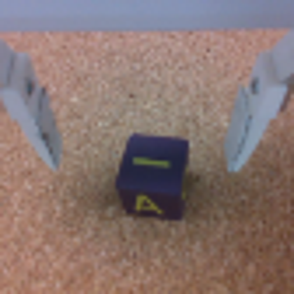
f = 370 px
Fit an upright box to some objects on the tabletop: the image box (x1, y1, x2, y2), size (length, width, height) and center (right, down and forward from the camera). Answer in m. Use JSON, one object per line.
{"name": "dark purple cube", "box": [116, 133, 189, 220], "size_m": [0.034, 0.034, 0.036], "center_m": [0.006, 0.019, 0.204]}

